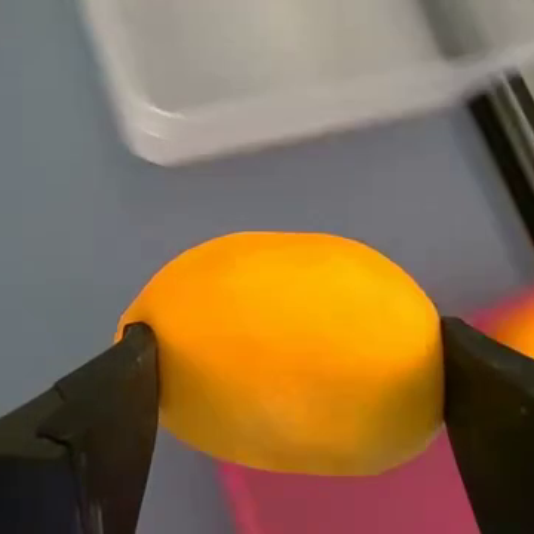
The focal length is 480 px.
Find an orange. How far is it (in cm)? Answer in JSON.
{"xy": [292, 321], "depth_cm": 9.7}
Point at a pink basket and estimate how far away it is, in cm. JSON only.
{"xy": [408, 502], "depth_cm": 25.7}
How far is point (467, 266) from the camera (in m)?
0.305
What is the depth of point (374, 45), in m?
0.321
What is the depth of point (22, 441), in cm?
5.7
